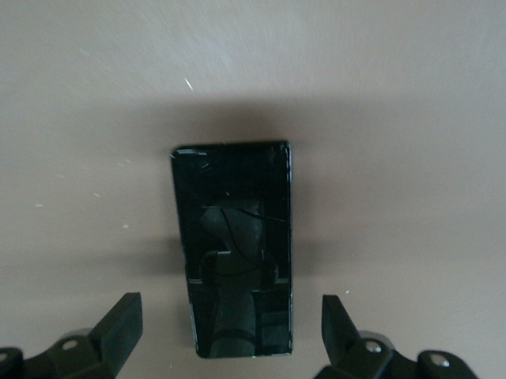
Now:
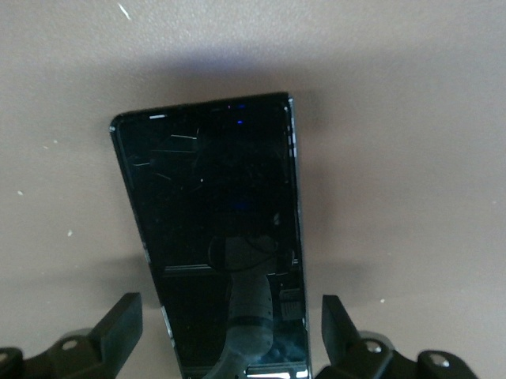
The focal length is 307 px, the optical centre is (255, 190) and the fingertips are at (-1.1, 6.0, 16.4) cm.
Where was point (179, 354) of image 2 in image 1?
[195, 323]
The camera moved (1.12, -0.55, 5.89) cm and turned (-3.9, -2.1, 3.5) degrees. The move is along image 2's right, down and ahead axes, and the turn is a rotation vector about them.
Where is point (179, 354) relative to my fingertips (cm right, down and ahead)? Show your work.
Match in image 1: (195, 323)
Lens distortion: small
With the camera's turn undone = (195, 323) rotated by (3.9, 2.1, -3.5) degrees = (215, 301)
Parallax in y = 301 - 354 = -53 px
Pixels from centre = 301 - 190 = 111 px
Depth = (focal length * move down - pixels from centre * move ahead) / parallax = (307 * (-0.55) - 111 * 5.89) / (-53) = (-168.85 - 653.79) / (-53) = -822.64 / (-53) = 15.5 cm
Right of the camera = (x - centre x) * depth / focal length = (179 - 255) * 15.5 / 307 = -3.8 cm
Down from the camera = (y - centre y) * depth / focal length = (354 - 190) * 15.5 / 307 = 8.3 cm
Offset = (right, down, depth) - fingertips = (-3.8, 8.3, 15.5) - (-1.1, 6.0, 16.4) = (-2.7, 2.3, -0.9) cm
If I closed now, would that point be between the fingertips? no
